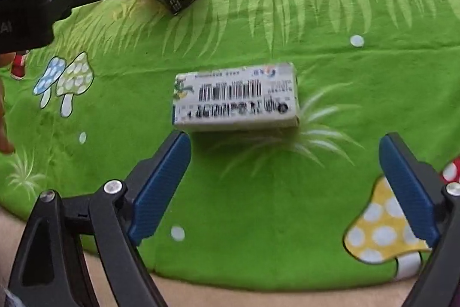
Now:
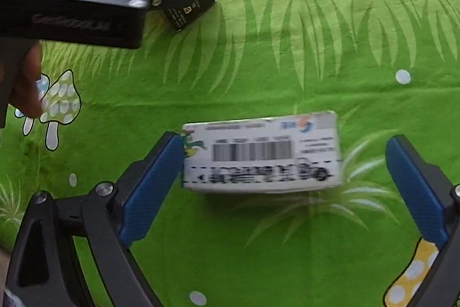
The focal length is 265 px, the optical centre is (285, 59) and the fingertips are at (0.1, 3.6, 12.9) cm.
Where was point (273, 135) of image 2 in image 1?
[247, 79]
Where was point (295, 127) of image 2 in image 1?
[264, 73]
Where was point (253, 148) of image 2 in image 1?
[231, 89]
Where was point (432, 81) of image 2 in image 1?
[384, 44]
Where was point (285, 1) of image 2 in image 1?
out of view
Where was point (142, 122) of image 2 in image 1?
[143, 85]
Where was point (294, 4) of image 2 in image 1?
out of view
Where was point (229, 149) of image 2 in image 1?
[212, 91]
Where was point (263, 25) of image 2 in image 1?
[242, 6]
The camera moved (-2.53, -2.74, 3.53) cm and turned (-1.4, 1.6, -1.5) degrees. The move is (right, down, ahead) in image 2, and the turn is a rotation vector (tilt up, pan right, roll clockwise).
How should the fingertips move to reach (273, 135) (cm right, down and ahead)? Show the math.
Same point in image 1: (247, 79)
Lens distortion: small
Without the rotation = (247, 79) rotated by (1.4, -1.6, 1.5) degrees = (239, 71)
Parallax in y = 71 - 135 = -64 px
Pixels from centre = 71 - 59 = 12 px
Depth = (focal length × move down - pixels from centre × move ahead) / parallax = (265 × (-2.74) - 12 × 3.53) / (-64) = (-726.1 - 42.36) / (-64) = -768.46 / (-64) = 12.0 cm
Right of the camera ≈ -0.6 cm
Down from the camera ≈ 3.6 cm
From the fingertips = (right, down, depth) - fingertips = (-0.6, 3.6, 12.0) - (0.1, 3.6, 12.9) = (-0.7, 0.0, -0.9) cm
Would closing now pinch that exact spot? yes
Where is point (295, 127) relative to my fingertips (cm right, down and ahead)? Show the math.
Same point in image 1: (264, 73)
Lens distortion: small
Without the rotation = (264, 73) rotated by (1.4, -1.6, 1.5) degrees = (256, 66)
Parallax in y = 66 - 127 = -61 px
Pixels from centre = 66 - 59 = 7 px
Depth = (focal length × move down - pixels from centre × move ahead) / parallax = (265 × (-2.74) - 7 × 3.53) / (-61) = (-726.1 - 24.71) / (-61) = -750.81 / (-61) = 12.3 cm
Right of the camera = (x - centre x) × depth / focal length = (295 - 285) × 12.3 / 265 = 0.5 cm
Down from the camera = (y - centre y) × depth / focal length = (127 - 59) × 12.3 / 265 = 3.2 cm
From the fingertips = (right, down, depth) - fingertips = (0.5, 3.2, 12.3) - (0.1, 3.6, 12.9) = (0.4, -0.4, -0.6) cm
Would closing now pinch that exact spot? yes
